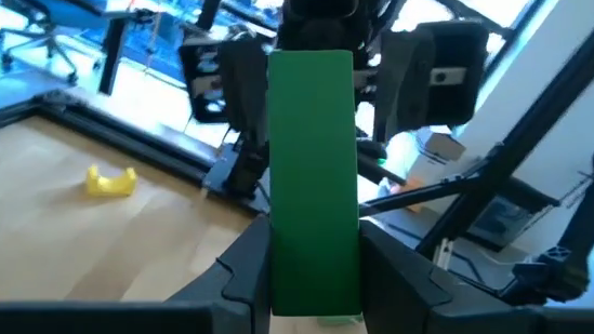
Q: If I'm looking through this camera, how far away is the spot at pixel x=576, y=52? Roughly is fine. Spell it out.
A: fifty centimetres
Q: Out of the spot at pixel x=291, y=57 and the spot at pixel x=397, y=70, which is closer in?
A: the spot at pixel x=291, y=57
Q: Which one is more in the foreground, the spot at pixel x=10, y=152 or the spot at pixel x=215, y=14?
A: the spot at pixel x=10, y=152
